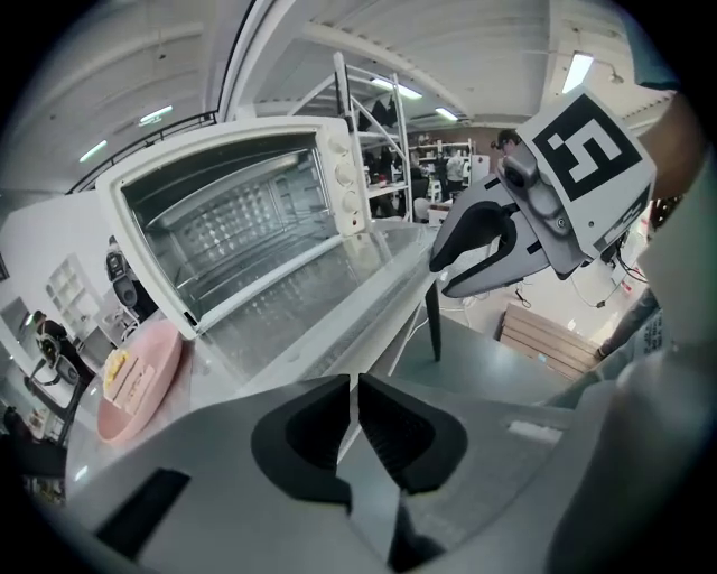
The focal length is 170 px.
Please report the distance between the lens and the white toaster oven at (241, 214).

Approximately 37.6 centimetres.

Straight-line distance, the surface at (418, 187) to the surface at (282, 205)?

roughly 222.5 centimetres

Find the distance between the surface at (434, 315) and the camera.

Close to 60.2 centimetres.

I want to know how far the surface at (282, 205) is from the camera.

Roughly 43.7 centimetres from the viewpoint.

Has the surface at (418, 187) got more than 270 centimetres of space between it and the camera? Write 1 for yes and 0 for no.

0

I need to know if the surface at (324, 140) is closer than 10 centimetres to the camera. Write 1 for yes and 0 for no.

0

